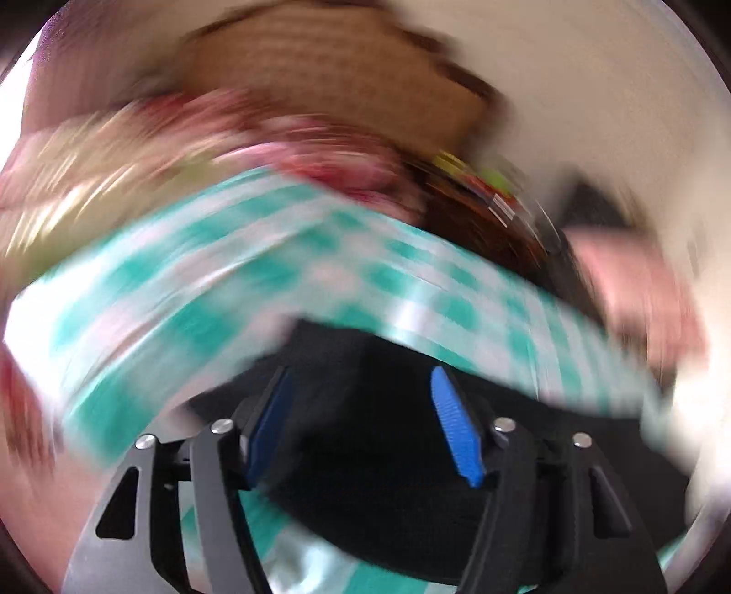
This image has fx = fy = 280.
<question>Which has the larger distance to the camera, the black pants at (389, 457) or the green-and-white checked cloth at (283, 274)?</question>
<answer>The green-and-white checked cloth.</answer>
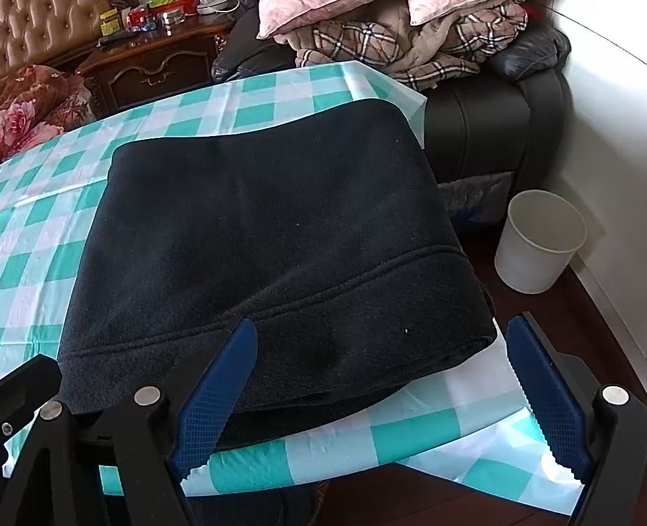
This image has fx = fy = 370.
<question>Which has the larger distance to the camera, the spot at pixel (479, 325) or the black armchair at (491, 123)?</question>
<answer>The black armchair at (491, 123).</answer>
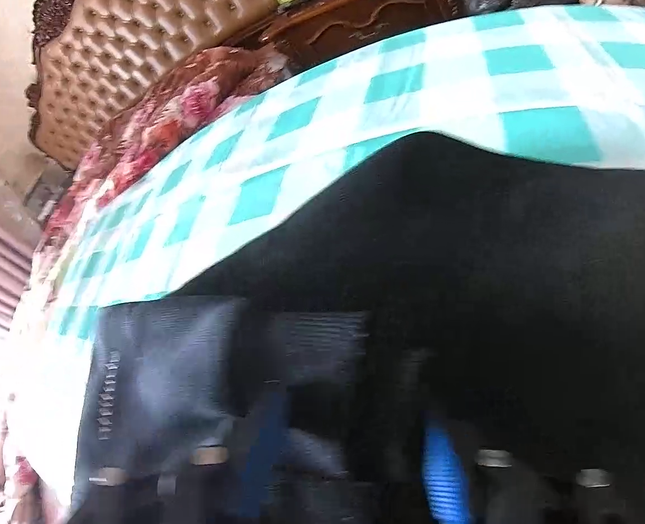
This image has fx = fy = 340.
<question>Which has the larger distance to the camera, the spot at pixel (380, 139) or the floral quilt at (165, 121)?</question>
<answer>The floral quilt at (165, 121).</answer>
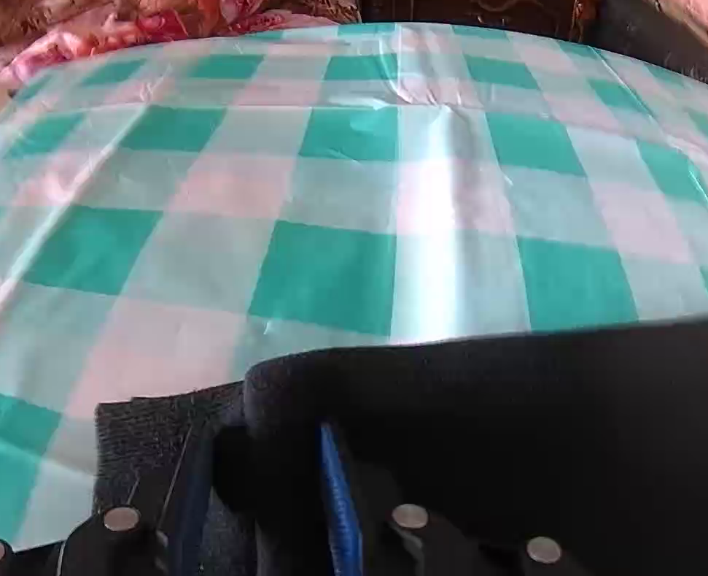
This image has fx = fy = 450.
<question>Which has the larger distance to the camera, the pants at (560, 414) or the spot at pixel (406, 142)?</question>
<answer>The spot at pixel (406, 142).</answer>
